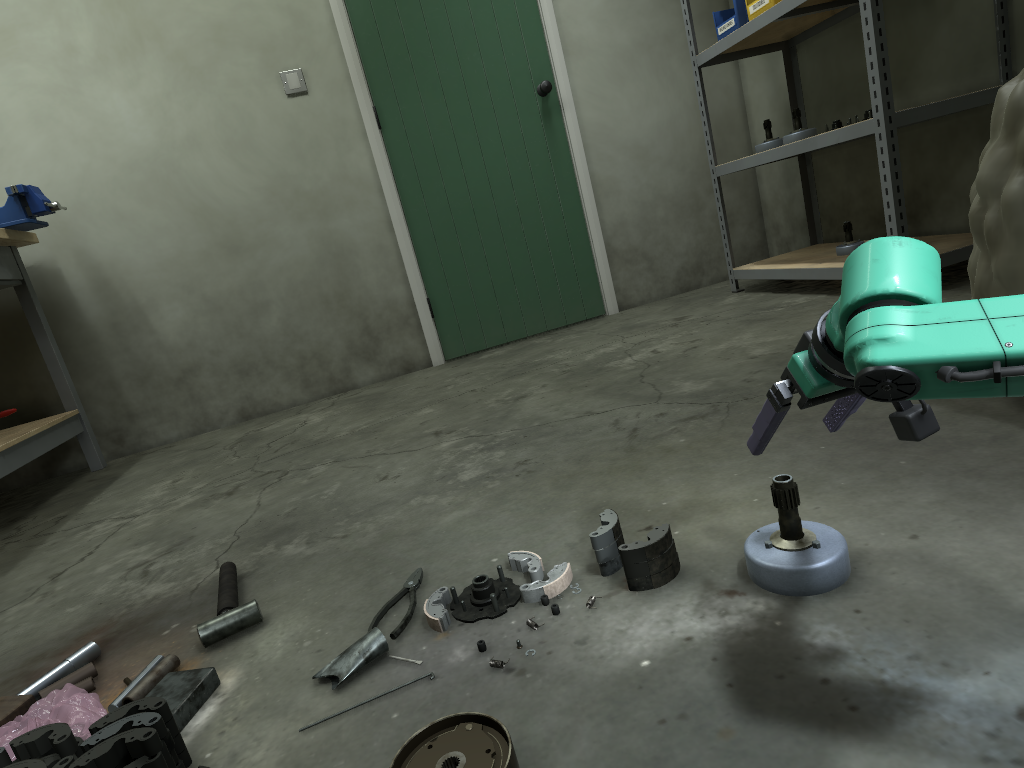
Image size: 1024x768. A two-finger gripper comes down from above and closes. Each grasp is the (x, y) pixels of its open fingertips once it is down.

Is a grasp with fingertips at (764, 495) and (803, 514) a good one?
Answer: Yes

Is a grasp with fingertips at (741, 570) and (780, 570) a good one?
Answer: No

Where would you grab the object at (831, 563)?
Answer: [[763, 505], [809, 502]]

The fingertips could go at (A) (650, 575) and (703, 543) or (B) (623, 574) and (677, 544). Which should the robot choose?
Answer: B

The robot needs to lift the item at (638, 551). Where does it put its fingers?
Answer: [[621, 574], [681, 548]]

